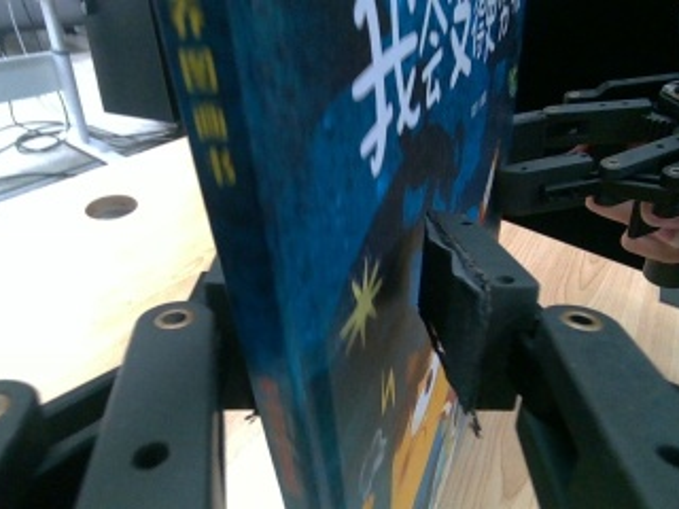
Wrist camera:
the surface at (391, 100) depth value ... 8.3 cm
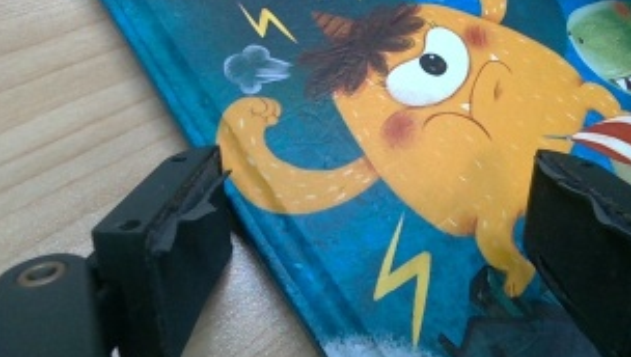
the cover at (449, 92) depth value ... 12.6 cm
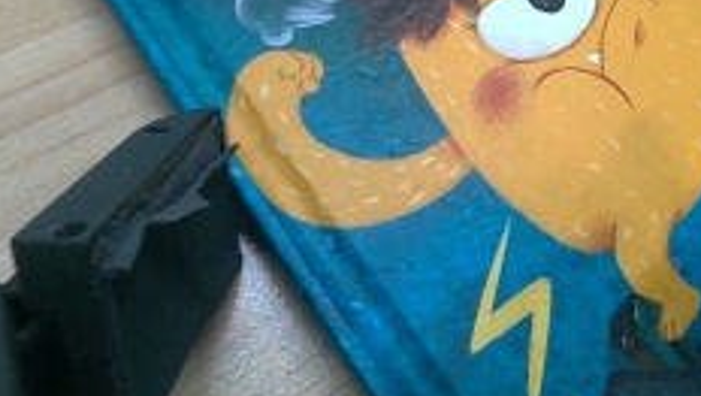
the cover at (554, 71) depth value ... 10.9 cm
